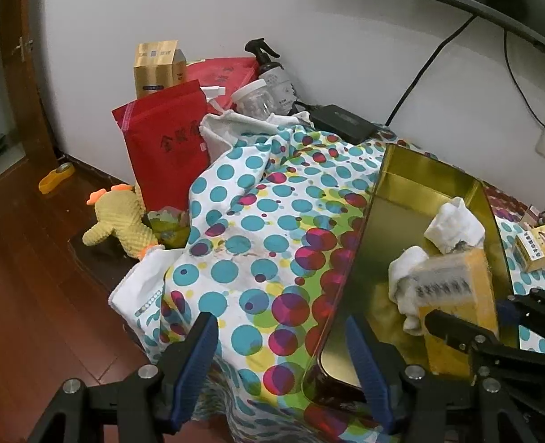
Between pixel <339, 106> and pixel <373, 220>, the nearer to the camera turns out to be pixel <373, 220>.
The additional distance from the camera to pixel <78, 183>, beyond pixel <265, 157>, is 103 centimetres.
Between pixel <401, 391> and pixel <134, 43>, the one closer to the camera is pixel <401, 391>.
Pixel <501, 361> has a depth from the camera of 9 centimetres.
